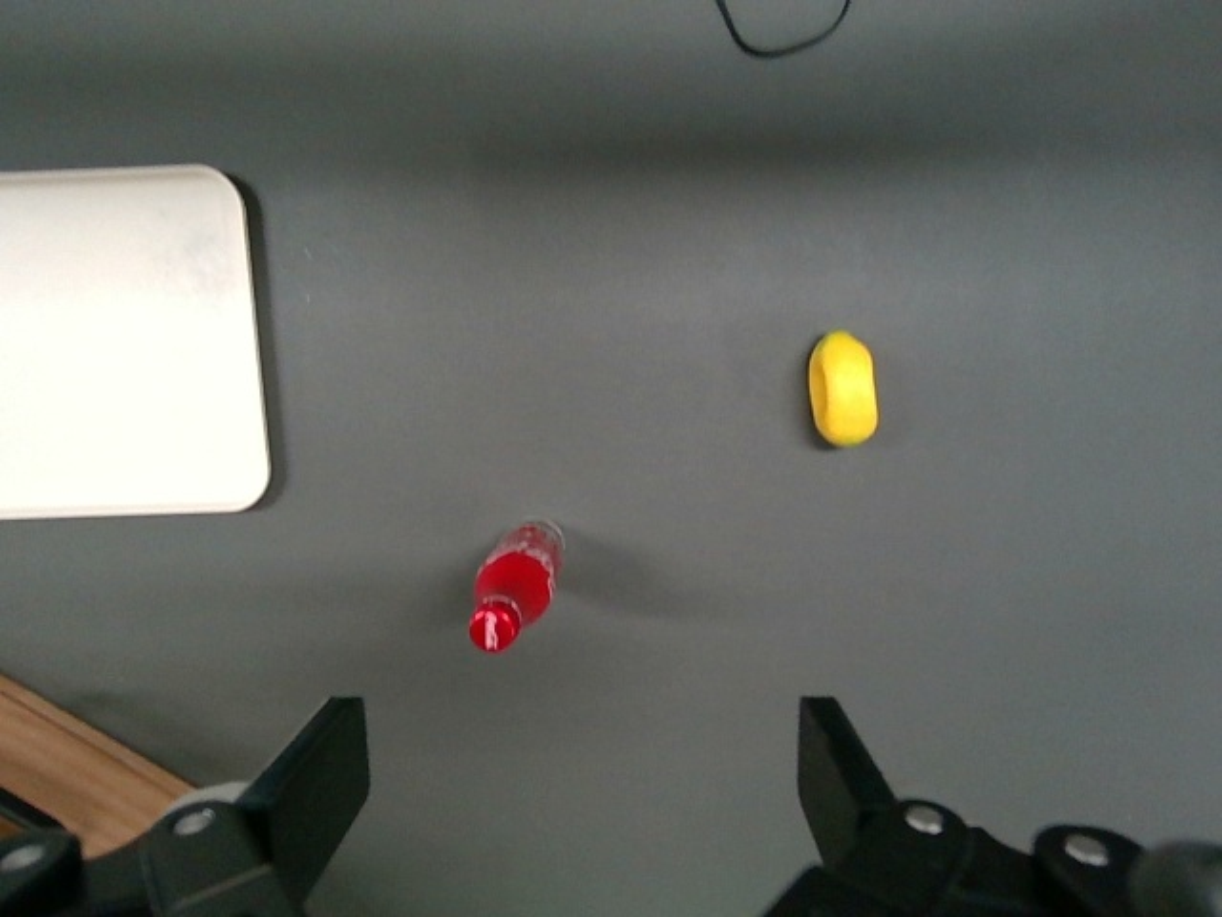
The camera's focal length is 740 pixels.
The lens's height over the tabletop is 58.8 centimeters.
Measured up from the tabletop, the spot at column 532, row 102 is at 0.0 centimeters.
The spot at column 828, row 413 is 4.1 centimeters above the tabletop.
